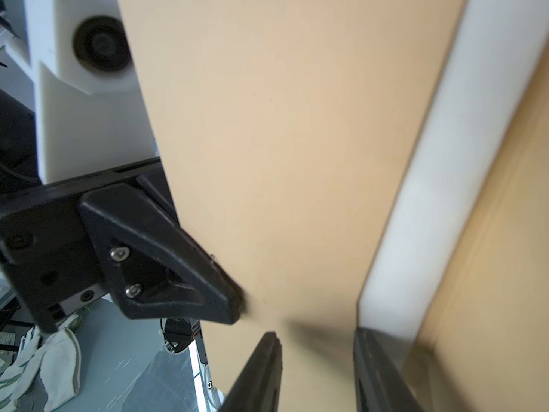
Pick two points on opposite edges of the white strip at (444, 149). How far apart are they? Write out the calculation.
True size ≈ 1.4 cm
Opposite edges: (419, 138), (489, 169)
Apparent size = sqrt((489 - 419)^2 + (169 - 138)^2) = 77 px
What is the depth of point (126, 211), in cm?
10.1
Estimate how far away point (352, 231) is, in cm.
7.2
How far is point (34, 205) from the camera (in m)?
0.092
